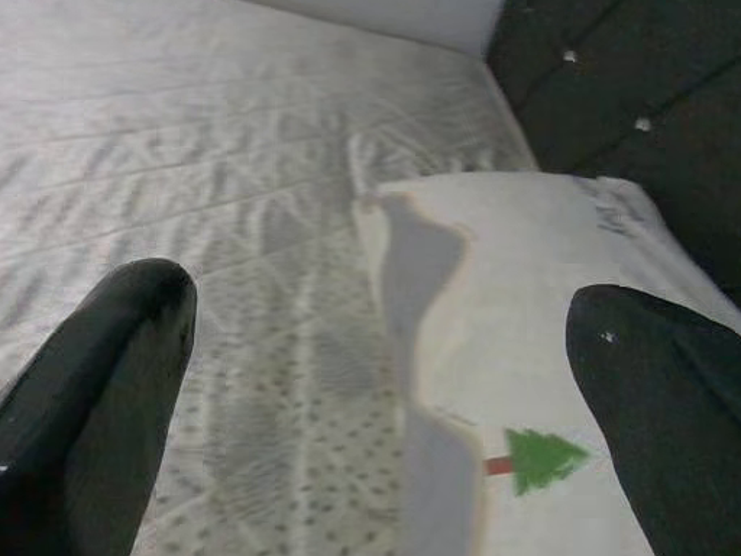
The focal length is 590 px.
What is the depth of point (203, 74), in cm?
92.8
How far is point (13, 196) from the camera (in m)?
0.608
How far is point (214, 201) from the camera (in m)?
0.685
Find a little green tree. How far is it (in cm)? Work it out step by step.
Pixel: (542, 458)
Endpoints: (518, 496), (551, 435)
Span in the image = √((551 − 518)² + (496 − 435)²) = 69 px
Real span ≈ 4.2 cm
Depth = focal length × real span / span in the image = 590 × 4.2 / 69 = 35.9 cm
